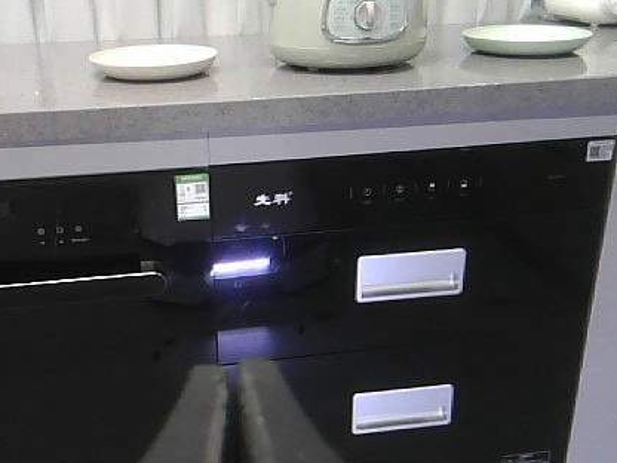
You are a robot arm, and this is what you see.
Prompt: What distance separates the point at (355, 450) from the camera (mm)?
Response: 1230 mm.

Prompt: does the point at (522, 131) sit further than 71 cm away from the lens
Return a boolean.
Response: True

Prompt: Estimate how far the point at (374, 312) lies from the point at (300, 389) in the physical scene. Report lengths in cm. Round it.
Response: 17 cm.

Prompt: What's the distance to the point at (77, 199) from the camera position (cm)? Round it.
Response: 95 cm.

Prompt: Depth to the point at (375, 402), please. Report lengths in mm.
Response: 1201 mm.

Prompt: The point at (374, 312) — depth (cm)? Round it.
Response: 113 cm.

